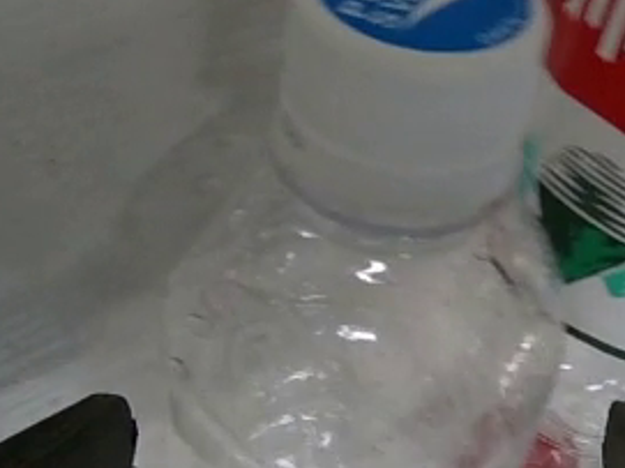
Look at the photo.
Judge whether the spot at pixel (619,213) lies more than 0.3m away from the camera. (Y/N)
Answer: N.
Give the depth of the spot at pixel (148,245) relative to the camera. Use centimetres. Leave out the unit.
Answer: 15.2
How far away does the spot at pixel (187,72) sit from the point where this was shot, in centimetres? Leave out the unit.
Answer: 13.3
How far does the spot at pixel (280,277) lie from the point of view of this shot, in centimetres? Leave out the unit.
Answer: 12.6
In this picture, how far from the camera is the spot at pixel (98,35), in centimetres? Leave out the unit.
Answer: 12.2
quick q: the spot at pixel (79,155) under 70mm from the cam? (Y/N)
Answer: N.
